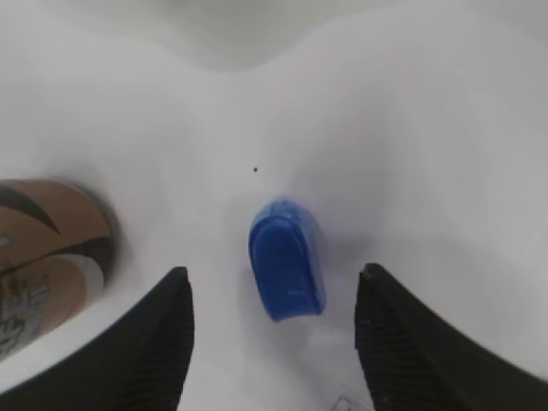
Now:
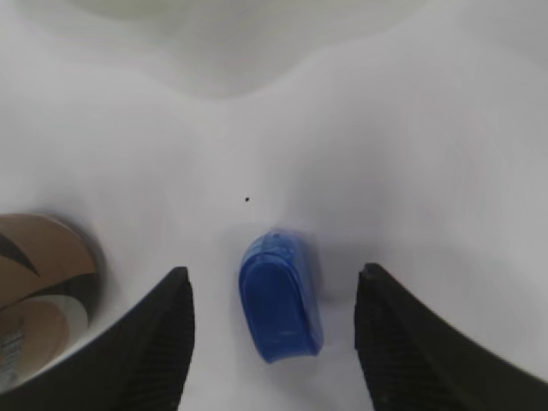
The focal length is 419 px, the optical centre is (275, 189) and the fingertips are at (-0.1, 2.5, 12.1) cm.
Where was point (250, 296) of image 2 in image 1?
[260, 257]
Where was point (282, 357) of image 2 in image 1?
[289, 316]
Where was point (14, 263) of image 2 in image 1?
[38, 222]
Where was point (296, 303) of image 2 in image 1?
[303, 265]
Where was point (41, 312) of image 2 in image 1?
[63, 269]
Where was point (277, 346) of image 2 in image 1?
[284, 305]
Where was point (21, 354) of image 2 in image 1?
[45, 307]
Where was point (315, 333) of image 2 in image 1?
[319, 294]
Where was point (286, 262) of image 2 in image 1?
[294, 226]
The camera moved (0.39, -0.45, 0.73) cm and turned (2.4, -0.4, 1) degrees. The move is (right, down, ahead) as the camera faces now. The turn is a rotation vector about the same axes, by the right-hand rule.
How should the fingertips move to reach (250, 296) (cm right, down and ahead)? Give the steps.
Match in image 1: (260, 257)
Lens distortion: small
Corrected for the turn = (260, 257) rotated by (-2.4, 0.4, -1) degrees = (264, 275)
Disparity in y = 275 - 296 = -21 px
Pixels from centre = 275 - 189 = 86 px
Depth = (focal length * move down - pixels from centre * move ahead) / disparity = (419 * (-0.45) - 86 * 0.73) / (-21) = (-188.55 - 62.78) / (-21) = -251.33 / (-21) = 12.0 cm
Right of the camera = (x - centre x) * depth / focal length = (250 - 275) * 12.0 / 419 = -0.7 cm
Down from the camera = (y - centre y) * depth / focal length = (296 - 189) * 12.0 / 419 = 3.1 cm
From the fingertips = (right, down, depth) - fingertips = (-0.7, 3.1, 12.0) - (-0.1, 2.5, 12.1) = (-0.6, 0.6, -0.1) cm
Between the fingers? yes
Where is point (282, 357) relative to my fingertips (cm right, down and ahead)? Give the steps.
Match in image 1: (289, 316)
Lens distortion: small
Corrected for the turn = (289, 316) rotated by (-2.4, 0.4, -1) degrees = (295, 335)
Disparity in y = 335 - 357 = -22 px
Pixels from centre = 335 - 189 = 146 px
Depth = (focal length * move down - pixels from centre * move ahead) / disparity = (419 * (-0.45) - 146 * 0.73) / (-22) = (-188.55 - 106.58) / (-22) = -295.13 / (-22) = 13.4 cm
Right of the camera = (x - centre x) * depth / focal length = (282 - 275) * 13.4 / 419 = 0.2 cm
Down from the camera = (y - centre y) * depth / focal length = (357 - 189) * 13.4 / 419 = 5.4 cm
From the fingertips = (right, down, depth) - fingertips = (0.2, 5.4, 13.4) - (-0.1, 2.5, 12.1) = (0.3, 2.9, 1.3) cm
Between the fingers? no
